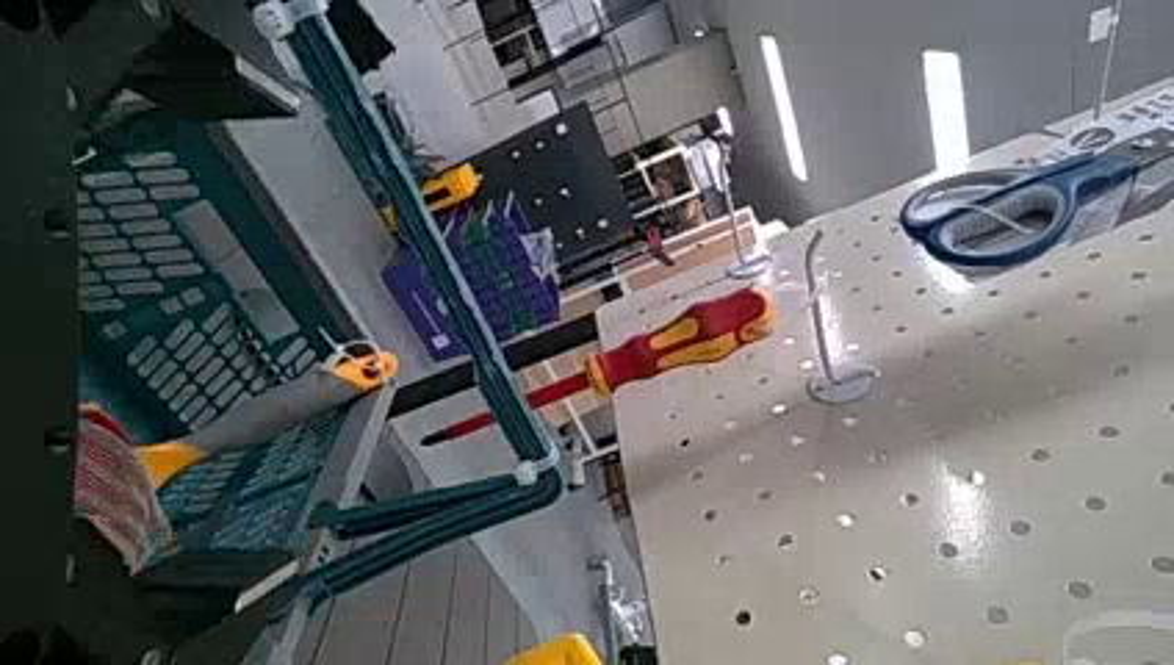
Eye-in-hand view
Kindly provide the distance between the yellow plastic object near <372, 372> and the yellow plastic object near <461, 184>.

It comes to 275.2 centimeters.

